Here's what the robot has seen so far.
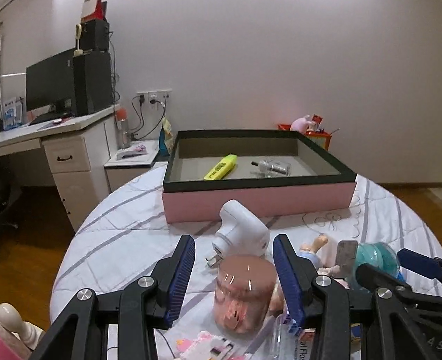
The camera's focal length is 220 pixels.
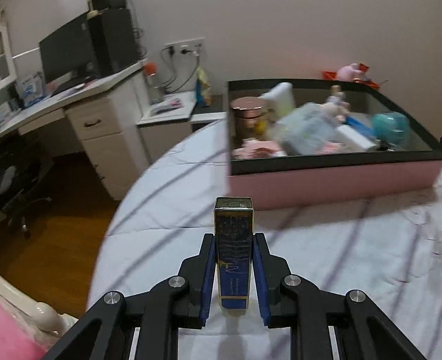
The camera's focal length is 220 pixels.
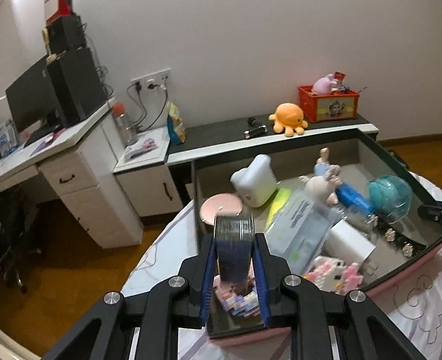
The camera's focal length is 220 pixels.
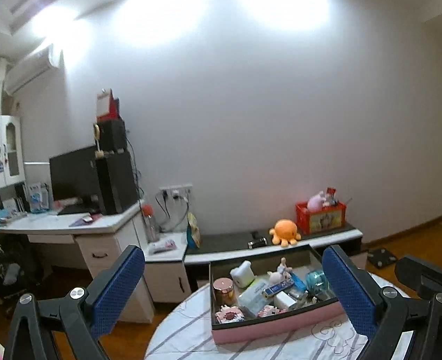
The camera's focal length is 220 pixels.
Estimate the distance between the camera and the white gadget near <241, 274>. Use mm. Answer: about 475 millimeters
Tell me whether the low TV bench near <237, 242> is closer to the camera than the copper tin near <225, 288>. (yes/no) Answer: no
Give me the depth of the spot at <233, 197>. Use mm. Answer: about 1516 millimeters
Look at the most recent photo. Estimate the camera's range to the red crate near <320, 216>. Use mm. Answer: about 1308 millimeters
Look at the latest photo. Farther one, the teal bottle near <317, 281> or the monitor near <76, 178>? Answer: the monitor
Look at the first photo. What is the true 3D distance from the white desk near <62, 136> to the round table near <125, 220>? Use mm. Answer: about 930 millimeters
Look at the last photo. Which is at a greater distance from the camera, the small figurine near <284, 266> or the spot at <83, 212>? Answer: the spot at <83, 212>
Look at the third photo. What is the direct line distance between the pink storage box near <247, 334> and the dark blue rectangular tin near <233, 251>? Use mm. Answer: about 77 millimeters
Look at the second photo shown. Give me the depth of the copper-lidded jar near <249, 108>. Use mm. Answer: about 251 millimeters
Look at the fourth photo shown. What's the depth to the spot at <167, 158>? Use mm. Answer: about 1479 millimeters
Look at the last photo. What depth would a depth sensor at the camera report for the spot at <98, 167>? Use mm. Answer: about 1146 millimeters
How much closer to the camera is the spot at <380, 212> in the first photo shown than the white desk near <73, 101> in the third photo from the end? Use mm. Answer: 528 millimeters
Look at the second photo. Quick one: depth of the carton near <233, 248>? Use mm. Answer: about 107 millimeters
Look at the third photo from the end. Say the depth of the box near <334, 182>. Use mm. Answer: about 178 millimeters
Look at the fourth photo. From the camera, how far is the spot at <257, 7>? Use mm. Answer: about 1274 millimeters
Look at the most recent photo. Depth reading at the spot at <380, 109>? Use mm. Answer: about 1384 millimeters
